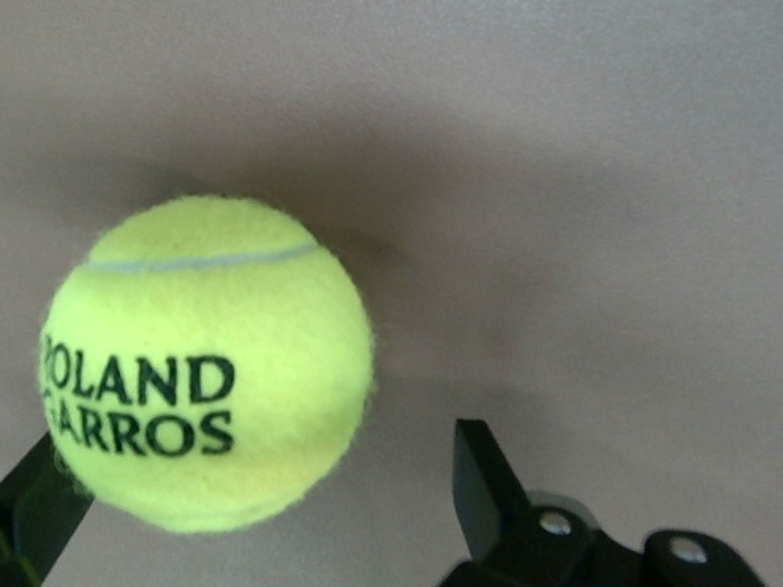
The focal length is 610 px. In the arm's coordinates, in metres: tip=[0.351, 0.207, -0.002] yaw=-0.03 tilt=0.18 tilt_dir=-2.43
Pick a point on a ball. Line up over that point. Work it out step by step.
Ball: pixel (206, 359)
Going straight down, the gripper lands at: (282, 426)
Offset right in the picture ~ -0.001 m
Offset up in the picture ~ 0.050 m
Picture right, in the arm's axes = (cos(yaw), sin(yaw)) = (cos(-0.03), sin(-0.03)) = (1.000, -0.030)
Picture up, in the arm's axes = (-sin(yaw), cos(yaw)) = (0.030, 1.000)
Move = offset right * picture right + offset up * picture up = -0.001 * (1.000, -0.030) + 0.050 * (0.030, 1.000) = (0.001, 0.050) m
Goal = tip + move = (0.351, 0.207) + (0.001, 0.050) = (0.352, 0.257) m
Length of the move = sqrt(0.001**2 + 0.050**2) = 0.050 m
Already lined up (within 0.02 m)? 0.050 >= 0.02, so no
